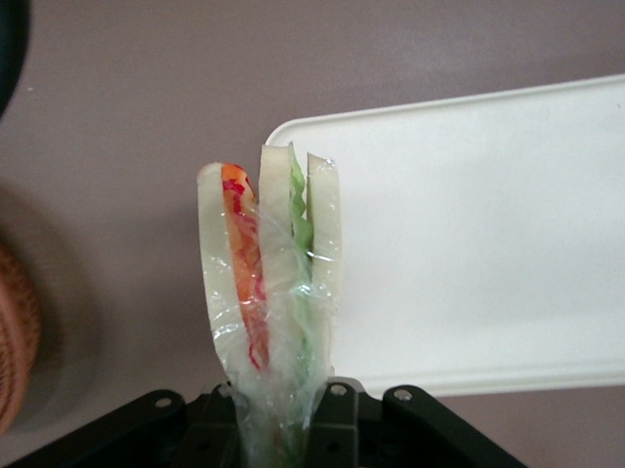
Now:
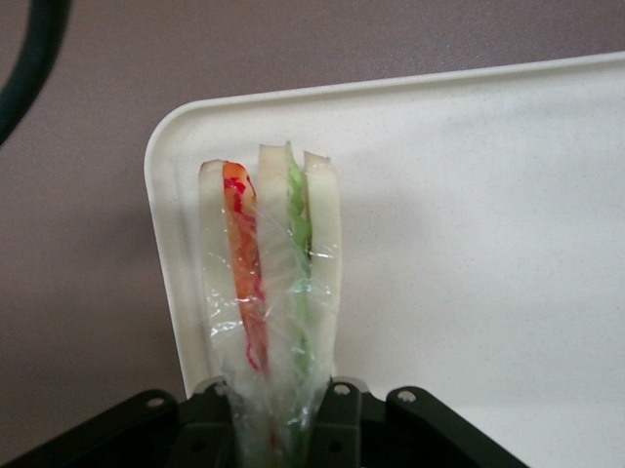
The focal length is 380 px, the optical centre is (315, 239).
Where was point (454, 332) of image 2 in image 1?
[447, 255]
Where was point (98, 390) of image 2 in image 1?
hidden
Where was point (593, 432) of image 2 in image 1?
[531, 313]
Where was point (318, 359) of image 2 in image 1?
moved
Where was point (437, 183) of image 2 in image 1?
[435, 164]
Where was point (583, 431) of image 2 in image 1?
[526, 312]
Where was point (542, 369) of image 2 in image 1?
[500, 275]
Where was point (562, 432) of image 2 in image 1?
[513, 314]
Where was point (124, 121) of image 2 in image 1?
[243, 132]
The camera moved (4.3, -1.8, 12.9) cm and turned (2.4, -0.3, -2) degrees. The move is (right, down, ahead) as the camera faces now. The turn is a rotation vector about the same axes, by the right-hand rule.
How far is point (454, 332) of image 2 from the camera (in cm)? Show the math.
Same point in image 1: (447, 255)
Lens distortion: small
Corrected for the turn = (447, 255) rotated by (-2.4, 0.3, 2) degrees = (449, 276)
Shift in y = 276 - 332 = -56 px
Pixels from centre = 276 - 239 = 37 px
Depth = (focal length × move down - pixels from centre × move ahead) / shift = (380 × (-1.8) - 37 × 12.9) / (-56) = (-684 - 477.3) / (-56) = -1161.3 / (-56) = 20.7 cm
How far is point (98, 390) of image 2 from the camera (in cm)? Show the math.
Same point in image 1: hidden, so can't triangulate
Depth ≈ 23.1 cm
